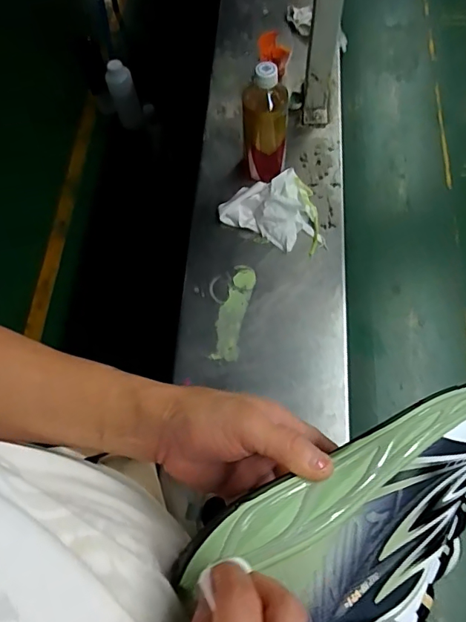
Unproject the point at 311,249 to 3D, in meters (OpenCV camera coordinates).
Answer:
(0.118, -0.093, 0.715)

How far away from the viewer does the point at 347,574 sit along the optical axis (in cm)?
28.1

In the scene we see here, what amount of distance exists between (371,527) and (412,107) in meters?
0.784

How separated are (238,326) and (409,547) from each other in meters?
0.412

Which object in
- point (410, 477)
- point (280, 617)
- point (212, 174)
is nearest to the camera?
point (280, 617)

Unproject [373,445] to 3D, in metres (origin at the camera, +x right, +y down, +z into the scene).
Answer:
(0.094, 0.090, 0.317)

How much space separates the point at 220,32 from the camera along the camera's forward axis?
90.9 centimetres

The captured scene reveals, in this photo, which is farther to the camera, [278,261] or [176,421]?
[278,261]

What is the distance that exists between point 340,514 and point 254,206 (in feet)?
1.716

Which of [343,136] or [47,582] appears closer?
[47,582]

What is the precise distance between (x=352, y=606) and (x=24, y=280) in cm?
161.5

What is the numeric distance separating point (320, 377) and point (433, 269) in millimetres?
267

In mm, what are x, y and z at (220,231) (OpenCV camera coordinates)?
(-19, -124, 740)

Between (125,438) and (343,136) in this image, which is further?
(343,136)

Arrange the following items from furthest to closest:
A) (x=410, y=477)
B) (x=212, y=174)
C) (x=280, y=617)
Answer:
(x=212, y=174) > (x=410, y=477) > (x=280, y=617)

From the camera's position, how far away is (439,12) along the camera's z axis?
0.953 metres

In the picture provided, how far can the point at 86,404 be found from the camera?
0.335 m

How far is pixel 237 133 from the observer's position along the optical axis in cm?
79.7

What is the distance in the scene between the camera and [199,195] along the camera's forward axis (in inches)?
30.08

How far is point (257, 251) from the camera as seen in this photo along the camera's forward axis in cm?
72.0

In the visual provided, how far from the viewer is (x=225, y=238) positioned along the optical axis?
2.407ft

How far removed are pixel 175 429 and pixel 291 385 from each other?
32.9cm

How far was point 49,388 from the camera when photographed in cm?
33.8
